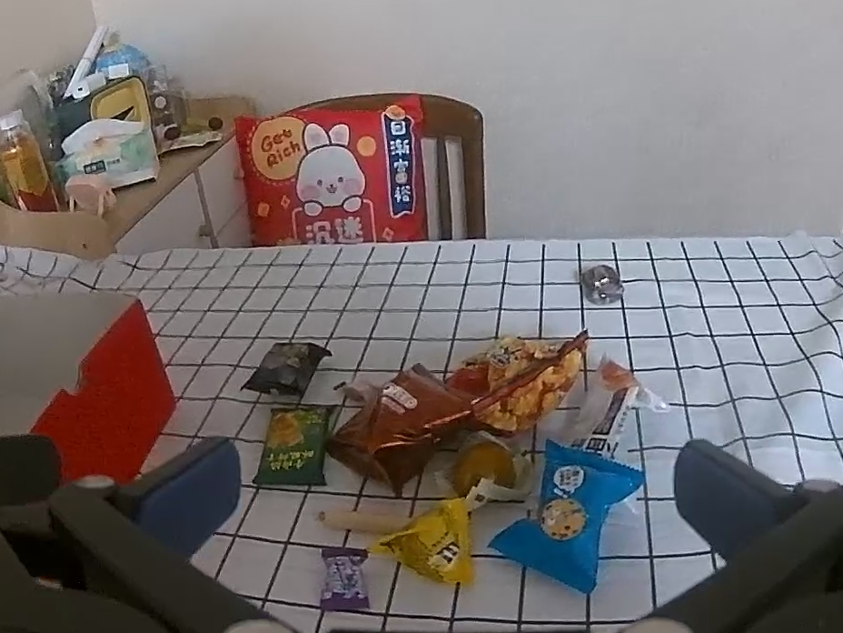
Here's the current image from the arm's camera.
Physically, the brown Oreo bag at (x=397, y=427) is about 86 millimeters in length.
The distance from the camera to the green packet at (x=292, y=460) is 456 millimeters.
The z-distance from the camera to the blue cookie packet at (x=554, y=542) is 359 millimeters.
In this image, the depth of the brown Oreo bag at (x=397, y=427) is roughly 434 millimeters.
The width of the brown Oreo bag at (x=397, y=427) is 56 millimeters.
